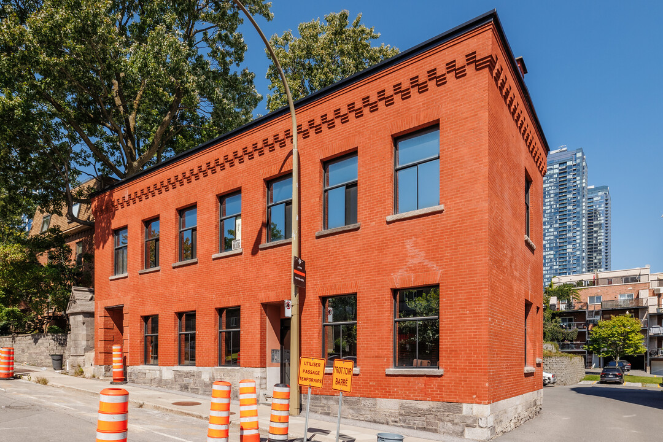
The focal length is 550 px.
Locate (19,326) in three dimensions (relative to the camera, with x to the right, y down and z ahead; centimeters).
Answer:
(-2137, 725, 3734)

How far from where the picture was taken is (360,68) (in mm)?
36594

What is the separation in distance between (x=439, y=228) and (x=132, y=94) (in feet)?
74.2

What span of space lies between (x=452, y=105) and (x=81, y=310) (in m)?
19.6

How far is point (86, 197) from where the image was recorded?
111 ft

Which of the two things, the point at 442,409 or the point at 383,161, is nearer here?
the point at 442,409

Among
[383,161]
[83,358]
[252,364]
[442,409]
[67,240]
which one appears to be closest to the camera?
[442,409]

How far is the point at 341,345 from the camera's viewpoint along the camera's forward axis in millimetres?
14789

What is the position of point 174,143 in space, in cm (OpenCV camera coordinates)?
(-970, -480, 3375)

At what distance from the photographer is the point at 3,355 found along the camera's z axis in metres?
22.3

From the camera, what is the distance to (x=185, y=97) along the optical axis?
91.7 ft

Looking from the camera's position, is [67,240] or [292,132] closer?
[292,132]

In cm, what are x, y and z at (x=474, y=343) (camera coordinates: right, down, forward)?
(317, 271, 1205)

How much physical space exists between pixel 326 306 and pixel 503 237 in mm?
5173

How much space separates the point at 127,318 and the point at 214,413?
48.8 feet

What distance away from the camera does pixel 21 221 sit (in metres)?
41.1

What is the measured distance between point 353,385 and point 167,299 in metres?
9.54

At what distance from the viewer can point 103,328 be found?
947 inches

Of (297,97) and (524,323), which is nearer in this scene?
(524,323)

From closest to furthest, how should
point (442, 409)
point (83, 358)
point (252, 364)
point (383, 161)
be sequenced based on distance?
1. point (442, 409)
2. point (383, 161)
3. point (252, 364)
4. point (83, 358)

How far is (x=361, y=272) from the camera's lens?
1439 cm

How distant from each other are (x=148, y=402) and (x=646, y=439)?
13.4 m

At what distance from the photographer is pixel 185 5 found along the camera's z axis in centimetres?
2831
